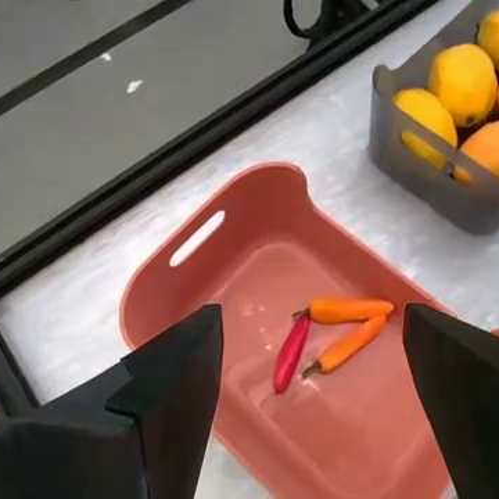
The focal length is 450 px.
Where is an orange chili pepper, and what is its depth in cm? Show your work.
Pixel: (354, 341)
Edges: (305, 377), (385, 317)
Size in pixels = √((385 - 305)² + (377 - 317)²) = 100 px
Real size ≈ 6.7 cm
Distance = focal length × real size / size in pixels = 450 × 6.7 / 100 = 30.1 cm
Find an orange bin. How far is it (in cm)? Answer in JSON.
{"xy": [331, 441], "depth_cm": 28.7}
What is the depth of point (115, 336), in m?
0.326
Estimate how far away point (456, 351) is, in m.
0.082
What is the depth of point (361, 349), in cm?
30.6
